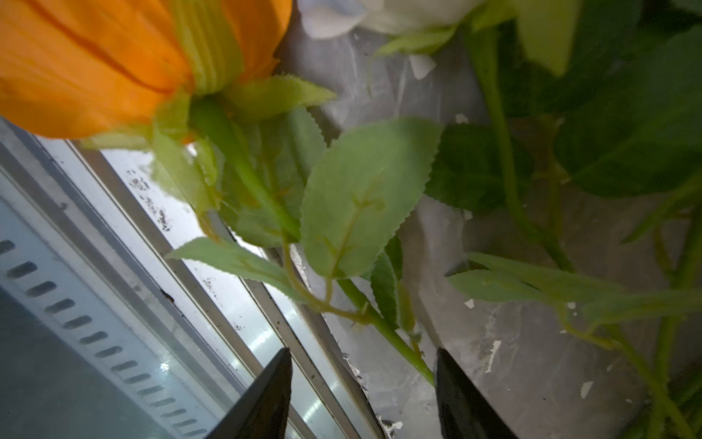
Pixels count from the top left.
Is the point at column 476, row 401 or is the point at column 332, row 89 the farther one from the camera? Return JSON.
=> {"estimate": "point at column 332, row 89"}
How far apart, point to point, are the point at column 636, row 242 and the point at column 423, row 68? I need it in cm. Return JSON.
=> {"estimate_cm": 13.0}
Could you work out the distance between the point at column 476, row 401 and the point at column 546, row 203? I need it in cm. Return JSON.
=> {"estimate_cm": 8.8}
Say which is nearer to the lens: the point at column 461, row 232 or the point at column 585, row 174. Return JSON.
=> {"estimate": "point at column 585, row 174"}
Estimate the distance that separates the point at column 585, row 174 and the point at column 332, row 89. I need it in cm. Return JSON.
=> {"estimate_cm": 9.4}
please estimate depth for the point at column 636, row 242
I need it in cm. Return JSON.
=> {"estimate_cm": 11.9}
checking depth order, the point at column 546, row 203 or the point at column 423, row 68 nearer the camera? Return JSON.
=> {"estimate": "point at column 423, row 68"}
